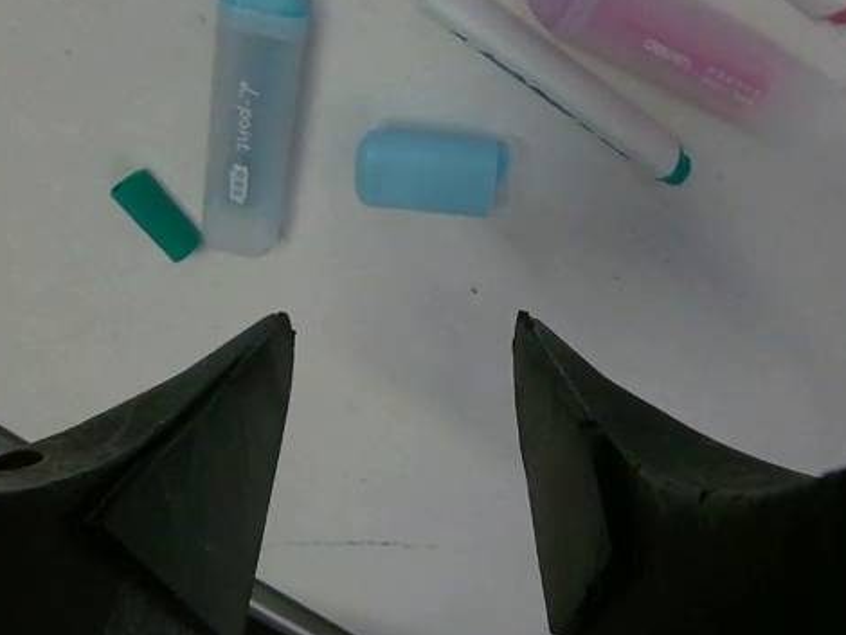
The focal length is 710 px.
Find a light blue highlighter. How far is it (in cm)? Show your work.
Pixel: (252, 105)
Edges: (213, 77), (303, 85)
Apparent span = √((303 - 213)² + (85 - 77)²) = 90 px
True span ≈ 2.5 cm
Depth = focal length · true span / apparent span = 710 · 2.5 / 90 = 19.7 cm
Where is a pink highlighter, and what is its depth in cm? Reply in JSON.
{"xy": [681, 42], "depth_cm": 18.4}
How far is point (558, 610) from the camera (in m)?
0.097
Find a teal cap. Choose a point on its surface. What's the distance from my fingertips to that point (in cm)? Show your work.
Where the fingertips would meet: pixel (398, 332), depth ≈ 14.9 cm
Teal cap: pixel (155, 214), depth ≈ 22.3 cm
Forward = object depth - fingertip depth = 22.3 - 14.9 = 7.4 cm
Right of the fingertips ≈ -8.0 cm
Down from the fingertips ≈ -2.8 cm
Distance = √(forward² + right² + down²) = √(7.4² + (-8.0)² + (-2.8)²) = 11.3 cm
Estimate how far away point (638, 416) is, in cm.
9.2
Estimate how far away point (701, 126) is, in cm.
20.7
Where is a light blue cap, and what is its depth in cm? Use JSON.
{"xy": [431, 169], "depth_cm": 20.2}
